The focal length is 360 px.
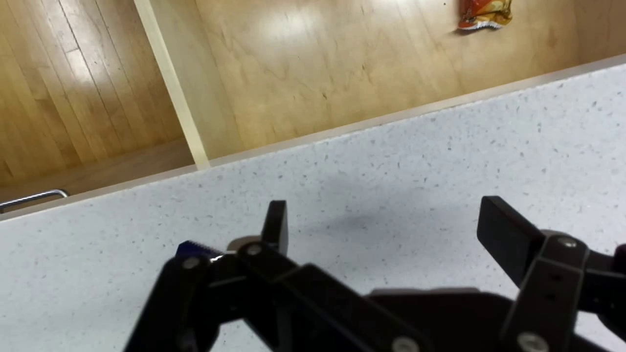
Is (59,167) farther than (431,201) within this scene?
Yes

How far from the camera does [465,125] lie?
21.5 cm

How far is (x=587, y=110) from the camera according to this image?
203 mm

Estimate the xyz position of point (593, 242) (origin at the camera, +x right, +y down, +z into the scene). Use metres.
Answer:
(0.175, 0.045, 0.226)

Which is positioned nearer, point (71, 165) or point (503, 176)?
point (503, 176)

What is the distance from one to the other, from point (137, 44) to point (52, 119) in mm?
423

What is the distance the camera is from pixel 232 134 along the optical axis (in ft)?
1.241

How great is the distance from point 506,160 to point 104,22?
1247mm

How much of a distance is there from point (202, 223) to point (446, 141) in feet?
0.579

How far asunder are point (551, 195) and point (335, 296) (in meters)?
0.196

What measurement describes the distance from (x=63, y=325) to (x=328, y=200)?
0.863ft

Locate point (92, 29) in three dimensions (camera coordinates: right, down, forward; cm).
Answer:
(-69.4, -44.0, 110.5)

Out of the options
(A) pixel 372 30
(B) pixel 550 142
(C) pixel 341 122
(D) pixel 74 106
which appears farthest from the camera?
(D) pixel 74 106

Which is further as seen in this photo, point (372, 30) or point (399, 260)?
point (372, 30)

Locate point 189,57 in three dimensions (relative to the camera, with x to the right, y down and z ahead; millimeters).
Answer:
(-115, -104, 325)

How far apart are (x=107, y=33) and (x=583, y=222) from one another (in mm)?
1281

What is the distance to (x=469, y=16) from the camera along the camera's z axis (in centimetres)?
31.8

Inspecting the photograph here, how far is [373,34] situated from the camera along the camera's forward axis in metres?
0.349

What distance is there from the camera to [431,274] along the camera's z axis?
0.811ft

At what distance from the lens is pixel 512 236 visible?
131mm

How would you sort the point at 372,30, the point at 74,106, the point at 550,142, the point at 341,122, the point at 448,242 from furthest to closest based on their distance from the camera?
the point at 74,106
the point at 341,122
the point at 372,30
the point at 448,242
the point at 550,142

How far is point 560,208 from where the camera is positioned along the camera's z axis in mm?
222

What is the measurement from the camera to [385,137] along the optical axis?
22.3cm
